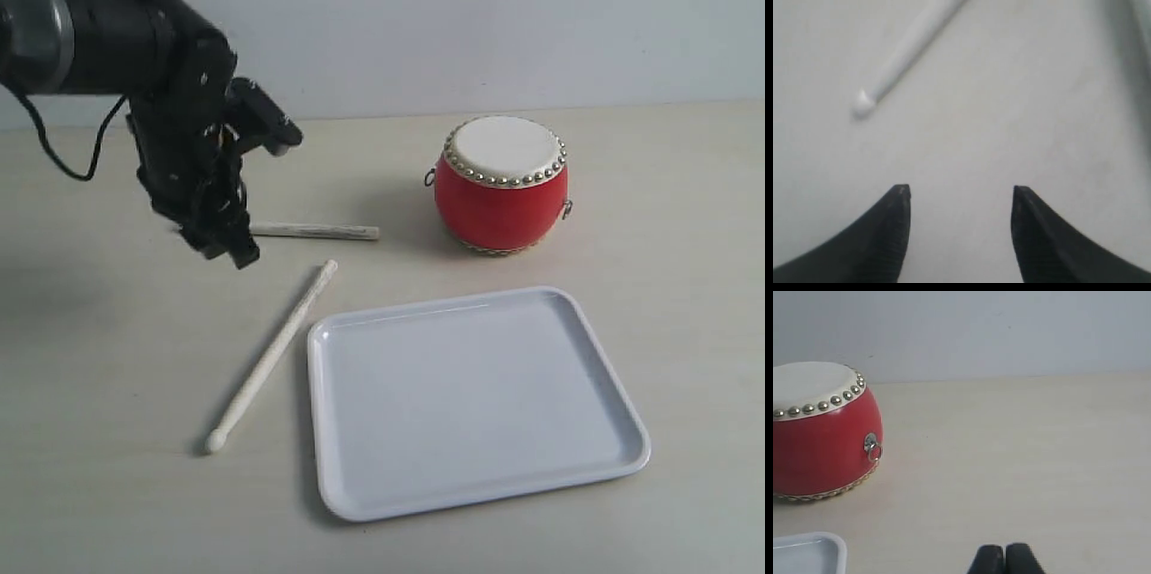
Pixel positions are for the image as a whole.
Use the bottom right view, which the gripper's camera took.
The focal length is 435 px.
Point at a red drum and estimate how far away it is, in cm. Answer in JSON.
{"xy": [804, 428], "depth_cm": 38.4}
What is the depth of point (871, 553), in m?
0.375
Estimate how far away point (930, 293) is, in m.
0.614
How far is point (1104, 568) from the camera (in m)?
0.358
